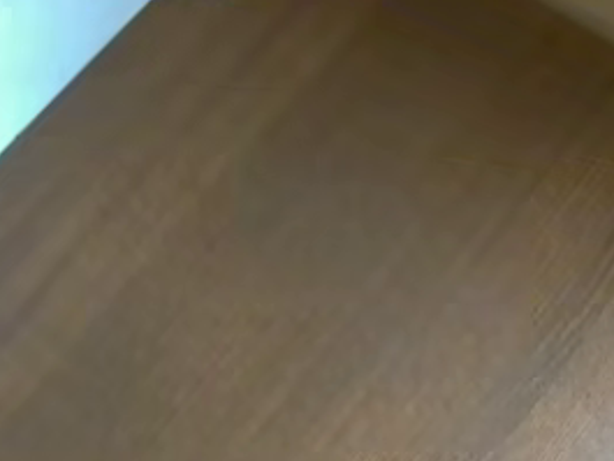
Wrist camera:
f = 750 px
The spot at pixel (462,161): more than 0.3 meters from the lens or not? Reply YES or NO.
YES.
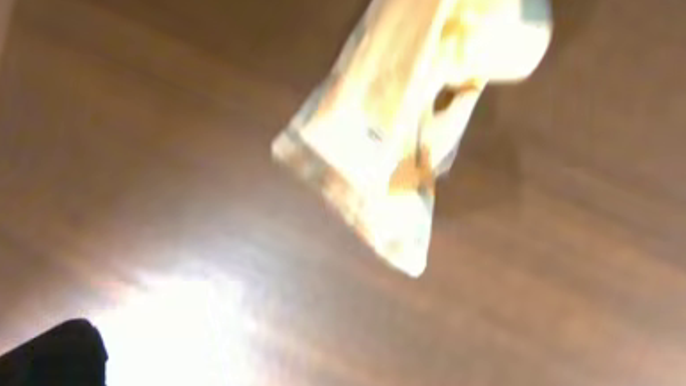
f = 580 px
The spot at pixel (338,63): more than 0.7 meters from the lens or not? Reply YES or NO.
NO.
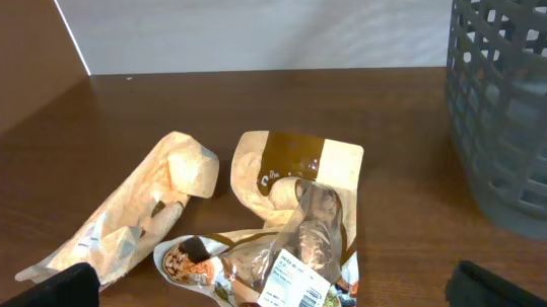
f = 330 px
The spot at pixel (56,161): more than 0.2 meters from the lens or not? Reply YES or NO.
YES.
